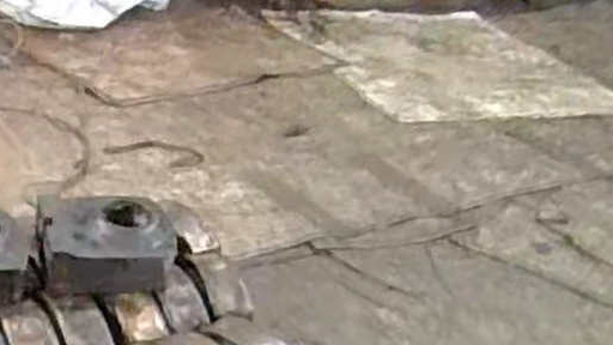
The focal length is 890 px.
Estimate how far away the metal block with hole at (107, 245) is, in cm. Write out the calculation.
Endpoints: (40, 245), (177, 245)
Real span ≈ 20.0 cm
Span in pixels = 177 - 40 = 137 px
Distance = focal length × real span / span in pixels = 890 × 20.0 / 137 = 129.9 cm
